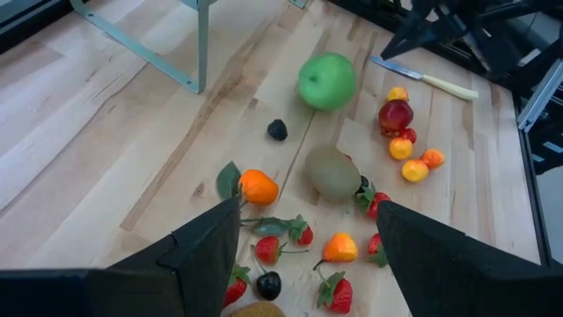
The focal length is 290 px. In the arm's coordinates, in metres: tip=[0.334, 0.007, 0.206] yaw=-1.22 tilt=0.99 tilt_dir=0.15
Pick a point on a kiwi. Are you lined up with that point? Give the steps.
Kiwi: at (332, 172)
Where the gripper would land if lowered vertically: (237, 294)
Gap right in the image ≈ 0.091 m
Gap up in the image ≈ 0.126 m
Image right, in the arm's axes = (cos(yaw), sin(yaw)) = (cos(-1.22), sin(-1.22)) = (0.344, -0.939)
Image up, in the arm's axes = (-sin(yaw), cos(yaw)) = (0.939, 0.344)
Move = gap right × image right + gap up × image up = 0.091 × (0.344, -0.939) + 0.126 × (0.939, 0.344) = (0.150, -0.042) m
Target = tip + move = (0.334, 0.007) + (0.150, -0.042) = (0.484, -0.035) m
Distance to move = √(0.150² + (-0.042)²) = 0.156 m
Lined up (within 0.02 m)? 0.156 ≥ 0.02, so no
